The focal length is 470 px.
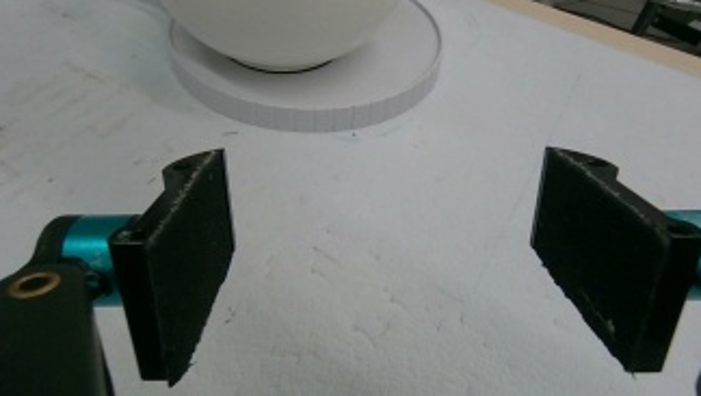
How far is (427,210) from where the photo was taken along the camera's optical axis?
217 millimetres

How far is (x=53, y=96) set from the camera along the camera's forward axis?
0.249 meters

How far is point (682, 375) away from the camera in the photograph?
0.173 meters

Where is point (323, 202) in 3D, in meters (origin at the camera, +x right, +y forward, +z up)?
(-0.012, 0.215, -0.002)

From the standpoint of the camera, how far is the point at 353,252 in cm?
19.8

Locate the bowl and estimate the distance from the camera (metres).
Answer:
(288,1), 0.198 metres

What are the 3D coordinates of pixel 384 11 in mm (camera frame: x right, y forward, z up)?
(16, 232, 91)

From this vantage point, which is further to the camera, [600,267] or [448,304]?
[448,304]

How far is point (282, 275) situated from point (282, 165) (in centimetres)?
6.2

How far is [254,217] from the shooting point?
0.206m

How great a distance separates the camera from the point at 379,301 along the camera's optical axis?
0.602 feet

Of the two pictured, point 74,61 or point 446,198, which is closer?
point 446,198

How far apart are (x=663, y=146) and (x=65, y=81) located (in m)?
0.334

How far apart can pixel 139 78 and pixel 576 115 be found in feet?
0.827

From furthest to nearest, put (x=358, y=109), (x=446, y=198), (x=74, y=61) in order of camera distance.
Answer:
(x=74, y=61), (x=358, y=109), (x=446, y=198)

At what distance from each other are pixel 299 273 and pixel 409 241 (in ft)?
0.164

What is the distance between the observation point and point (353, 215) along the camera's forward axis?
211mm

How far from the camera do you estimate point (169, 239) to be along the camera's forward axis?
8.0 centimetres
